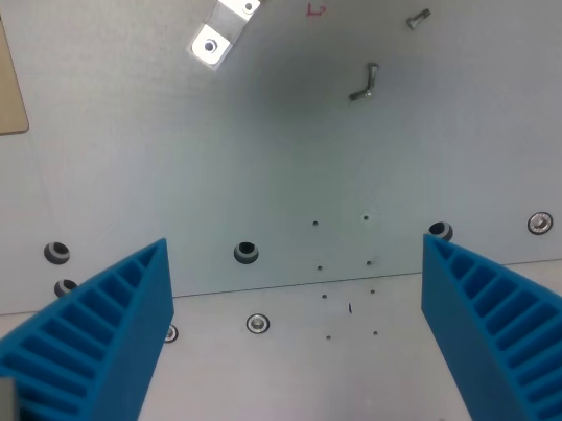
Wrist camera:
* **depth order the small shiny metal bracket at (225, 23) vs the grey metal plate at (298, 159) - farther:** grey metal plate
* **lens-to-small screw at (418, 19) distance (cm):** 39.1
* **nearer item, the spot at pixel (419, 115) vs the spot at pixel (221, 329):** spot at pixel (419, 115)
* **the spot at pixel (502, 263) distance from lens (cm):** 45.8
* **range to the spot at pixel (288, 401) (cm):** 50.0
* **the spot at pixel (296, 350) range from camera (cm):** 48.3
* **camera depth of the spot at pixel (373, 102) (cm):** 41.1
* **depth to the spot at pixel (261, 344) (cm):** 48.1
